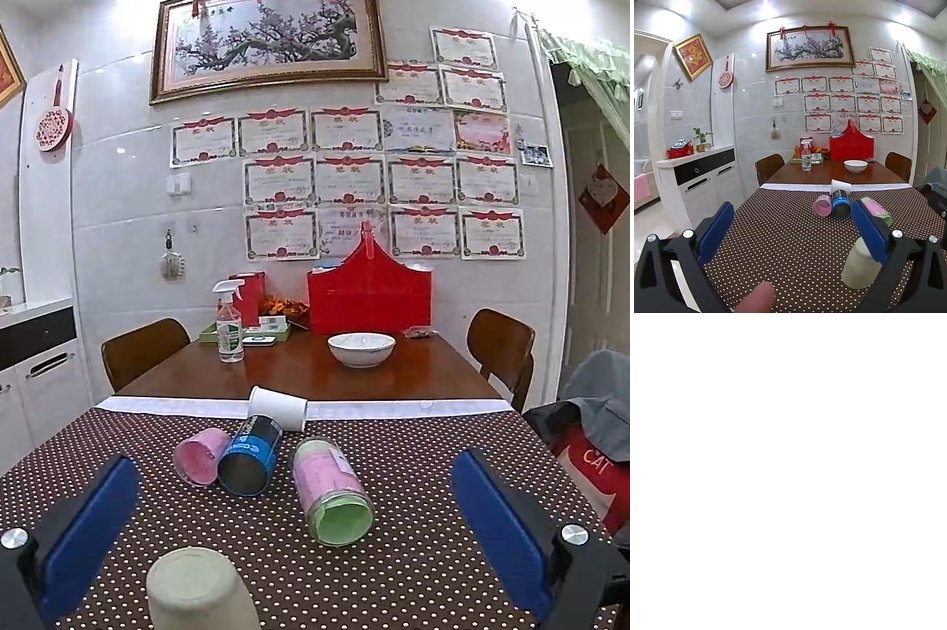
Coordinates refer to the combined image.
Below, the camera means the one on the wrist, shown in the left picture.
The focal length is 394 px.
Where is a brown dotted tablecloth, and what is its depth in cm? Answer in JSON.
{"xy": [388, 619], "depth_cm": 27.0}
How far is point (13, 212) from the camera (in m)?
1.51
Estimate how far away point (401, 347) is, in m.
1.11
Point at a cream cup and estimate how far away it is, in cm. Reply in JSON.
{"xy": [206, 619], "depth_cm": 18.8}
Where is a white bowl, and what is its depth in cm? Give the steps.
Position in the image: (361, 349)
Edge pixels: (330, 349), (392, 352)
Apparent size = √((392 − 330)² + (352 − 349)²) = 62 px
Actual size ≈ 15.3 cm
Depth = focal length × actual size / apparent size = 394 × 15.3 / 62 = 97.2 cm
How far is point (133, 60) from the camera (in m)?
1.33
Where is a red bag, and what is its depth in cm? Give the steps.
Position in the image: (369, 295)
Edge pixels: (307, 280), (431, 277)
Apparent size = √((431 − 307)² + (280 − 277)²) = 124 px
Actual size ≈ 42.3 cm
Depth = focal length × actual size / apparent size = 394 × 42.3 / 124 = 134.4 cm
